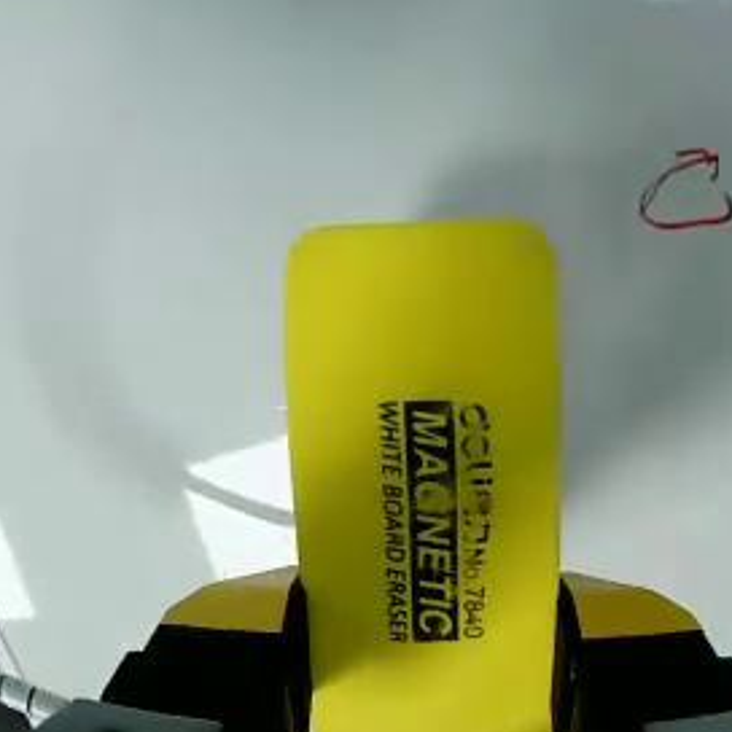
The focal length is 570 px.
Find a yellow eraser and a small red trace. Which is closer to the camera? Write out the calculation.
Yellow eraser: pixel (426, 321), depth ≈ 9.0 cm
Small red trace: pixel (690, 160), depth ≈ 17.7 cm
Depths: 9.0 < 17.7
Answer: yellow eraser
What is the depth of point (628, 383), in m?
0.18
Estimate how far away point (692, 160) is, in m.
0.18
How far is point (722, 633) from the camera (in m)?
0.18
